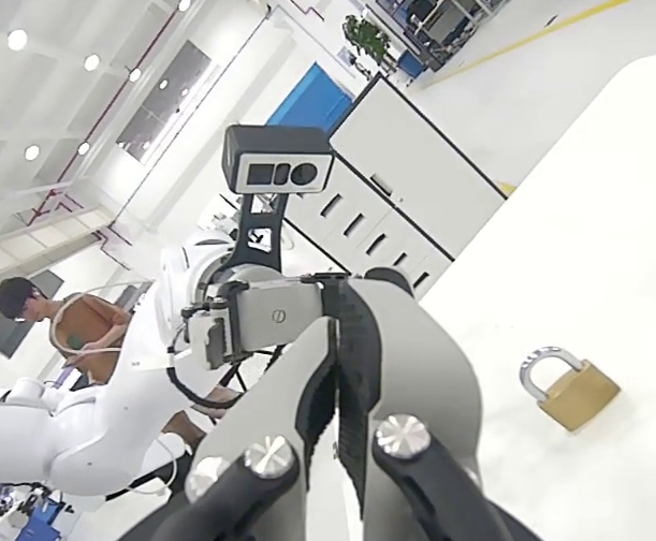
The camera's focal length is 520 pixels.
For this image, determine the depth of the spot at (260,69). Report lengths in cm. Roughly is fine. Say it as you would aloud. six hundred seven centimetres
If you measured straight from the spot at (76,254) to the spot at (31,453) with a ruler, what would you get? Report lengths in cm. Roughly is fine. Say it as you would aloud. five hundred ninety centimetres
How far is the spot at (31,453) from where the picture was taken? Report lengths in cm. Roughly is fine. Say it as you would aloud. fifty-four centimetres
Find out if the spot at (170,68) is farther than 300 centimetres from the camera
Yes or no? yes
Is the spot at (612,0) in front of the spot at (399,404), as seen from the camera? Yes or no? no
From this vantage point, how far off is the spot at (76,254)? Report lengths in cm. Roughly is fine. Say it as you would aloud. five hundred eighty-four centimetres
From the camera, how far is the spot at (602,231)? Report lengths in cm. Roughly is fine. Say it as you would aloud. forty-six centimetres
